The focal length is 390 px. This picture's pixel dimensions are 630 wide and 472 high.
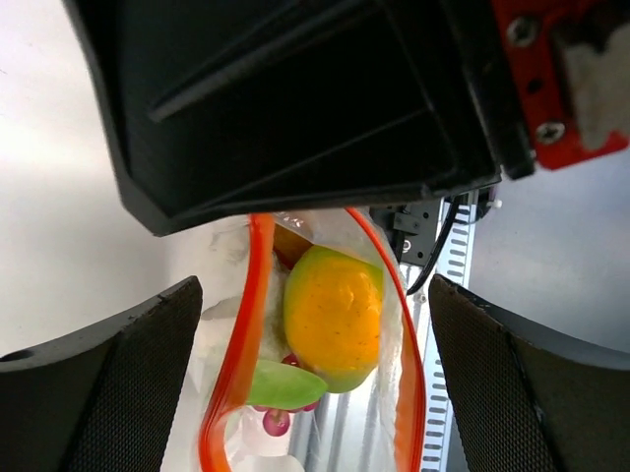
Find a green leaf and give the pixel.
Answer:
[281, 383]

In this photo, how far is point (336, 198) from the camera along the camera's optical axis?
6.5 centimetres

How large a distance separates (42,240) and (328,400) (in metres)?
0.273

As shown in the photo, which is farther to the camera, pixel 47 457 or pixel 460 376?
pixel 460 376

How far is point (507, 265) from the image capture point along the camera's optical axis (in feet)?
1.348

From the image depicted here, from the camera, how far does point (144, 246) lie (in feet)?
1.046

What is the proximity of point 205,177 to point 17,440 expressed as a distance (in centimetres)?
5.3

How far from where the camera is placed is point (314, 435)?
340 mm

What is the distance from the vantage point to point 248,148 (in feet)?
0.216

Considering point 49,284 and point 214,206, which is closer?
point 214,206

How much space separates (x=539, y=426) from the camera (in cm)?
7.7

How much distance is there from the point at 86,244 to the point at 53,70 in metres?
0.147

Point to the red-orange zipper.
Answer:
(236, 344)

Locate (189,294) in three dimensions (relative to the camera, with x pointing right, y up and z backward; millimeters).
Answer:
(-46, -20, -138)

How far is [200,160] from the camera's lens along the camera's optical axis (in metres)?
0.071

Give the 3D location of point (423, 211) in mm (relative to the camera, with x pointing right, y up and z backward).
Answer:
(105, 27, -383)

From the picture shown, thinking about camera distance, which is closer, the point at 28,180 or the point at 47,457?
the point at 47,457

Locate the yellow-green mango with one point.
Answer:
[335, 315]

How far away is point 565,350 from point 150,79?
9.5 cm

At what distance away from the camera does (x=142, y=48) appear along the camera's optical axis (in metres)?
0.060
